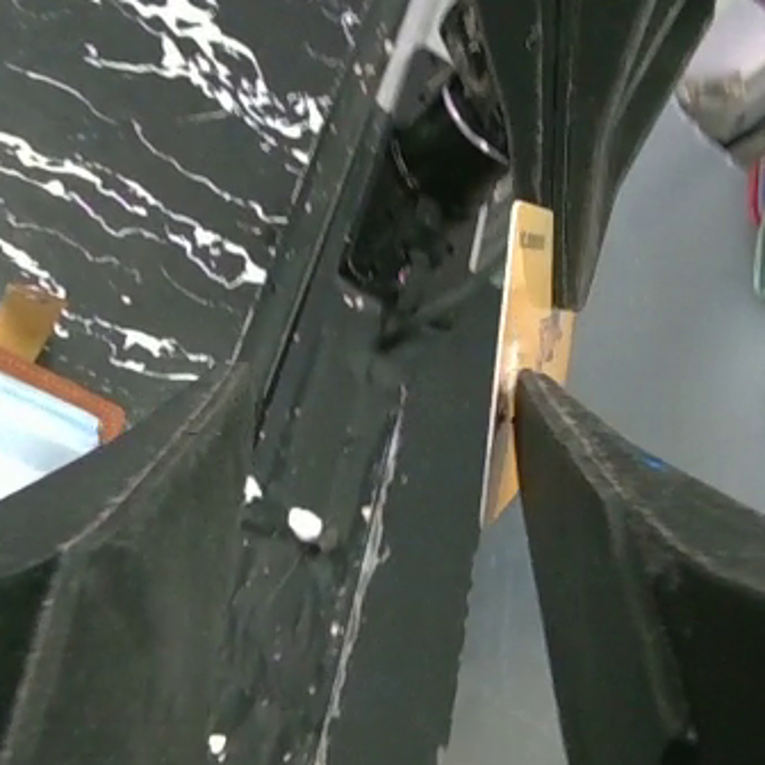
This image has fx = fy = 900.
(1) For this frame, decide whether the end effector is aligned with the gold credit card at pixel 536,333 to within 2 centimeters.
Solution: no
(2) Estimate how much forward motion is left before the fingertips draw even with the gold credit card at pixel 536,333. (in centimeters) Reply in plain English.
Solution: The along-axis distance from the fingertips to the gold credit card at pixel 536,333 works out to 1.9 centimeters.
